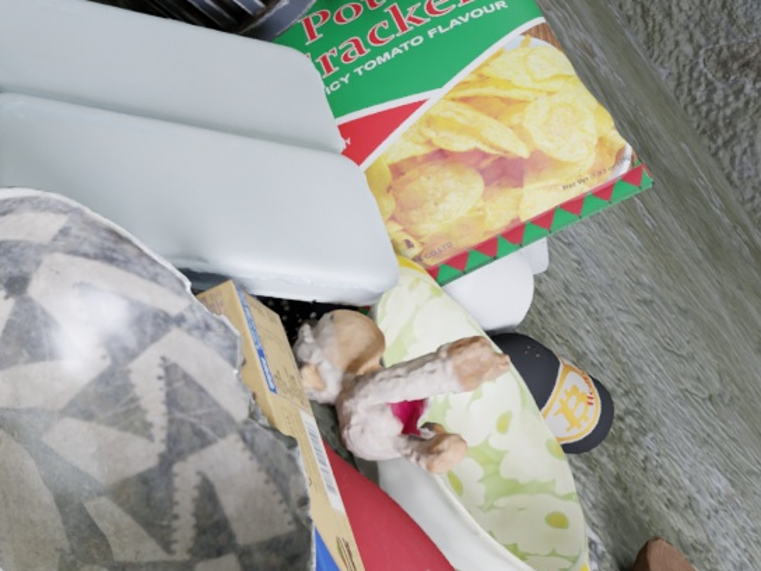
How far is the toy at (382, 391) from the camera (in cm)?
60.6
